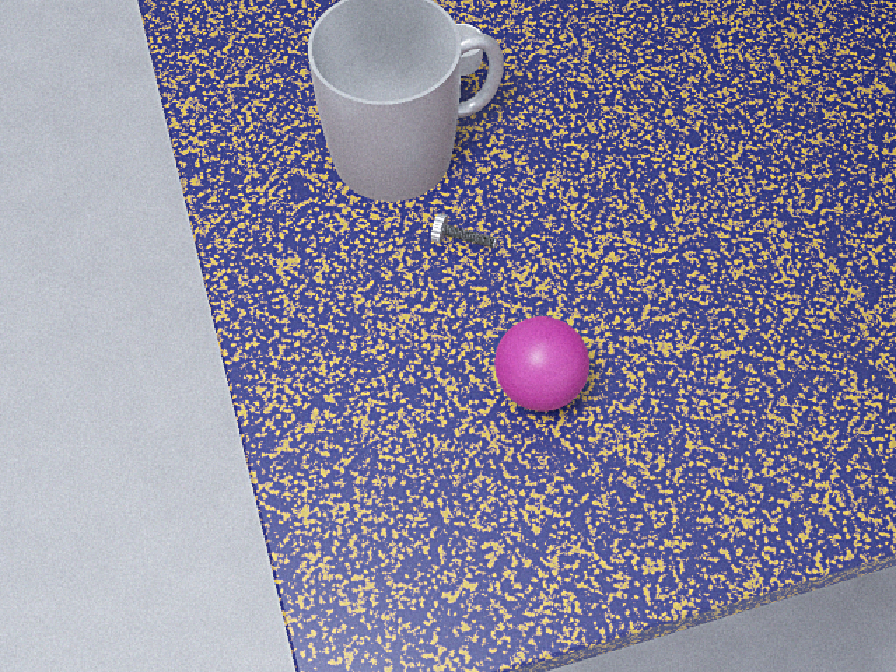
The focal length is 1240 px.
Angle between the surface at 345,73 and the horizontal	86°
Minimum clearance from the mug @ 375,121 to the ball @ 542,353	13 centimeters
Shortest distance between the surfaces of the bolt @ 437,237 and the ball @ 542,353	7 centimeters
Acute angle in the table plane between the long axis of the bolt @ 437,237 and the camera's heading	72°
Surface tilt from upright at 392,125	1°
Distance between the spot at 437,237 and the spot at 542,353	13 centimeters
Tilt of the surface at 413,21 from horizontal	89°
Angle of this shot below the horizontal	60°
